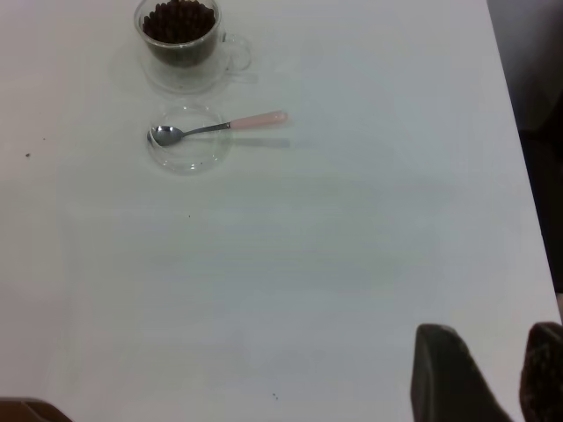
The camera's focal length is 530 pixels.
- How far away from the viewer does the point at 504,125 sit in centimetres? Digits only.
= 58.2
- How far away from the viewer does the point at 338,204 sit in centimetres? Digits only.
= 53.4
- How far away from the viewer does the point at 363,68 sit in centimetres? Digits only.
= 62.0
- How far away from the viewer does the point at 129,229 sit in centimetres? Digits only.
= 51.8
